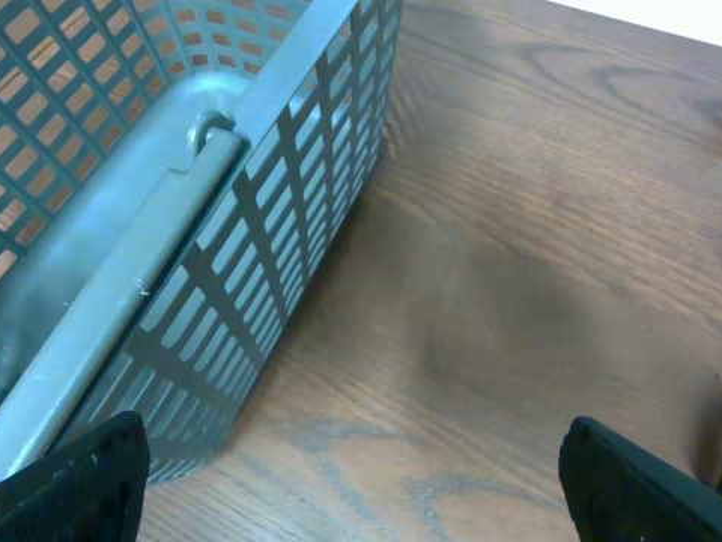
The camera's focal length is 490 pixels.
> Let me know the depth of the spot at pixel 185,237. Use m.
approx. 0.143 m
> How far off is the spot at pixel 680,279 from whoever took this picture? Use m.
approx. 0.419 m
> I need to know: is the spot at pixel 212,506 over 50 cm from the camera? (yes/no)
no
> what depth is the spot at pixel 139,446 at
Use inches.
approx. 3.7 in
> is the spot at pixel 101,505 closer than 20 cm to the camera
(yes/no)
yes
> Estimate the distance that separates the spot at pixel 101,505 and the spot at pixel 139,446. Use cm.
approx. 1.4 cm
